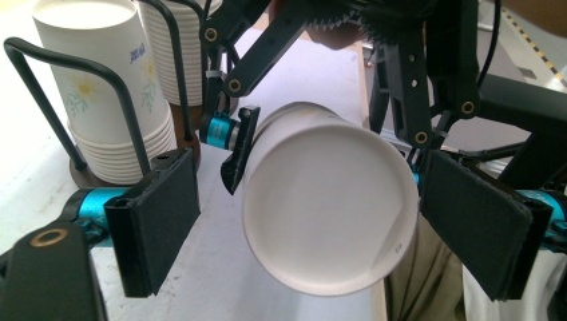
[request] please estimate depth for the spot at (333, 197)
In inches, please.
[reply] 3.3
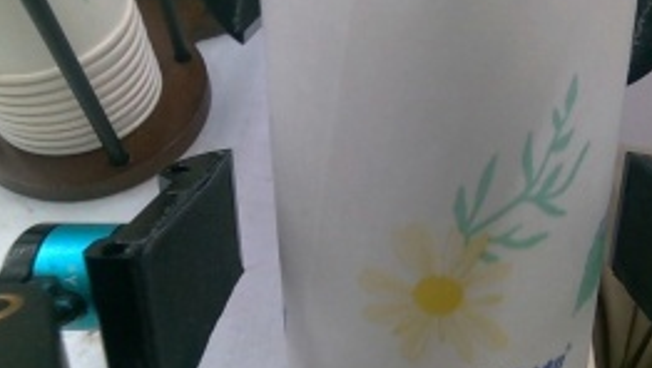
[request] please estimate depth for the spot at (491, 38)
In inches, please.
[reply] 2.1
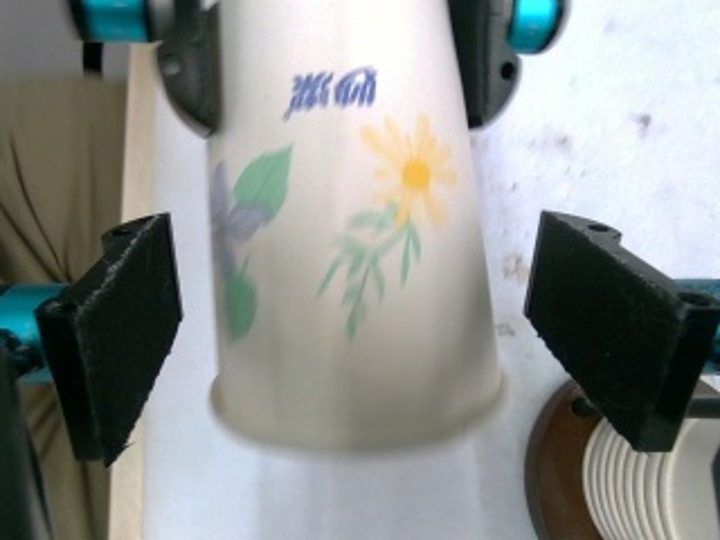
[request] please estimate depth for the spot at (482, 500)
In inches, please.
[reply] 8.4
